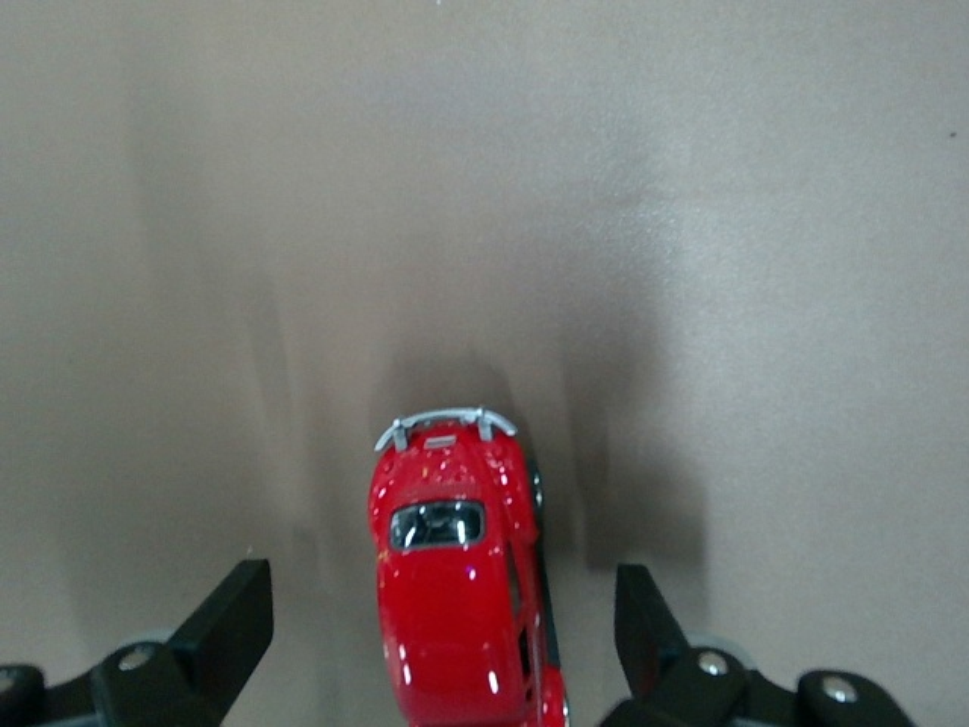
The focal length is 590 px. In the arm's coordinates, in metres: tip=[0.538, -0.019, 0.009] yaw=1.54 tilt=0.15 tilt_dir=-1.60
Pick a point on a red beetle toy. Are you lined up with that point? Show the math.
Red beetle toy: pixel (456, 583)
Where the gripper would land: (449, 579)
Gap right in the picture ≈ 0.008 m
Gap up in the picture ≈ 0.012 m
Picture right, in the arm's axes = (cos(yaw), sin(yaw)) = (cos(1.54), sin(1.54)) = (0.031, 1.000)
Picture up, in the arm's axes = (-sin(yaw), cos(yaw)) = (-1.000, 0.031)
Move = gap right × picture right + gap up × picture up = 0.008 × (0.031, 1.000) + 0.012 × (-1.000, 0.031) = (-0.012, 0.008) m
New position = tip + move = (0.538, -0.019) + (-0.012, 0.008) = (0.526, -0.011) m
Distance to move = √((-0.012)² + 0.008²) = 0.014 m
Lined up (within 0.02 m)? 0.014 < 0.02, so yes
